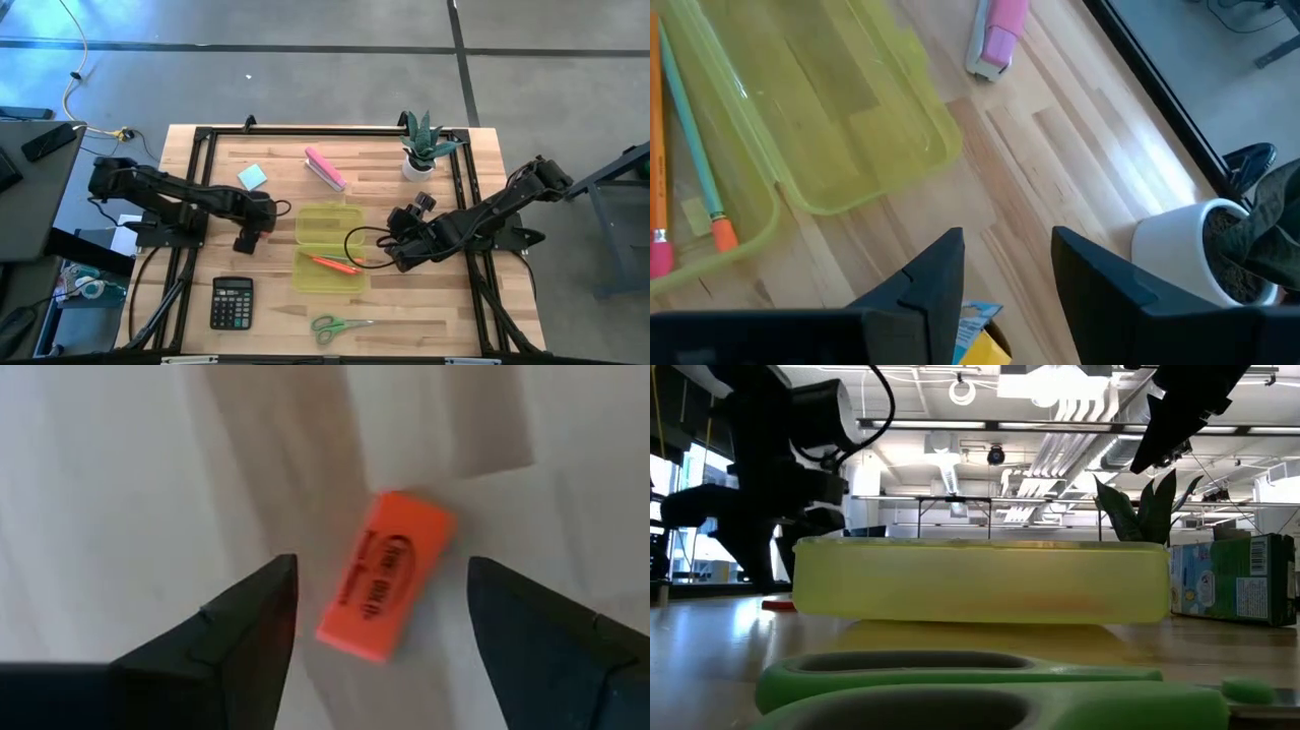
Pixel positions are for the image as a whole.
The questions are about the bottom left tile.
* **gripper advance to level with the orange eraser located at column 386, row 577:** 0.9 centimetres
